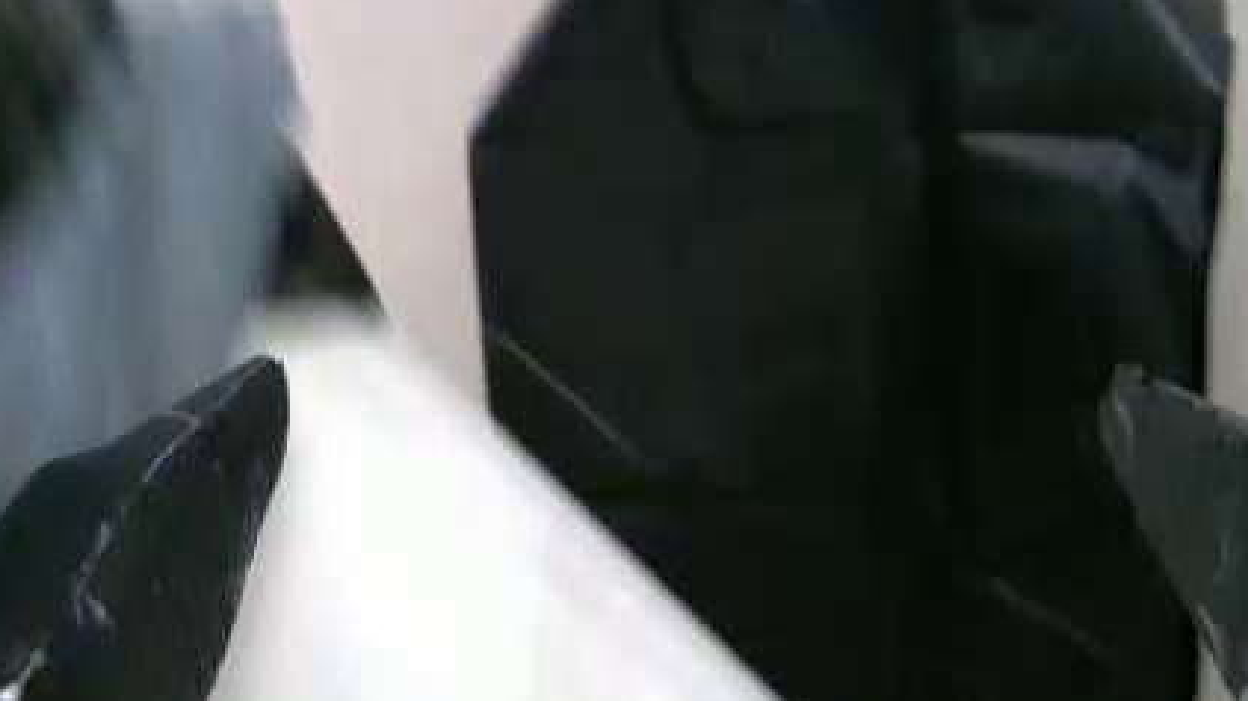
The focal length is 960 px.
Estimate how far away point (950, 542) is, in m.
0.345
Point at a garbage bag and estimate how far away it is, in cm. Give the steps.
Pixel: (850, 149)
Edge pixels: (483, 303), (1203, 347)
Span in pixels = sqrt((1203 - 483)^2 + (347 - 303)^2) = 721 px
Physical span: about 27.2 cm
Distance = focal length * physical span / span in pixels = 960 * 27.2 / 721 = 36.2 cm
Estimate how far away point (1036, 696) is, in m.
0.317
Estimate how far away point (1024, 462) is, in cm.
31.1
